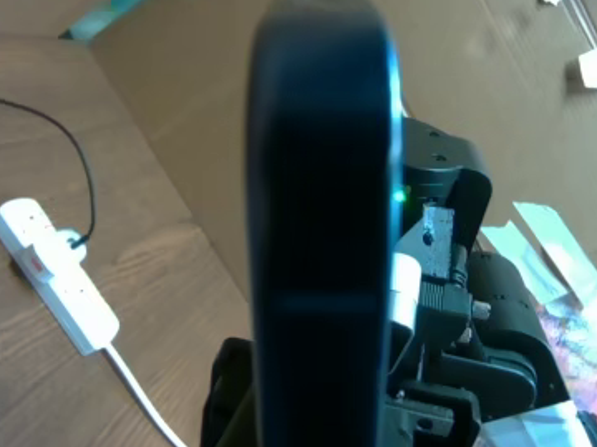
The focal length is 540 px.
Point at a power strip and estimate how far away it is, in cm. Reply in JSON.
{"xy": [48, 260], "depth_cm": 61.6}
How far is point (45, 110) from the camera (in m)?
0.814
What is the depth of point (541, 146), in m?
0.885
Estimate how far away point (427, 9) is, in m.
0.868
